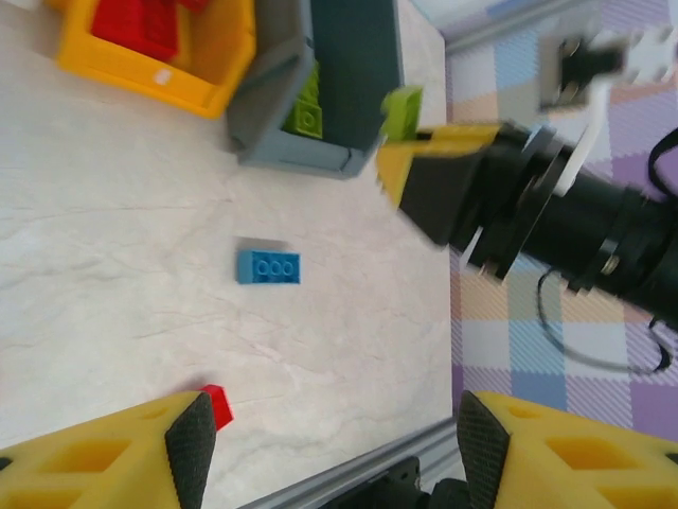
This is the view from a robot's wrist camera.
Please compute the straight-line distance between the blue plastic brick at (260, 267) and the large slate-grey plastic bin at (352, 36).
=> 10.8 in
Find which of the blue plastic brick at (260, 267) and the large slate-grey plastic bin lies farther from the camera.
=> the large slate-grey plastic bin
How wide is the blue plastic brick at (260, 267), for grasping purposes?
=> 1.2 in
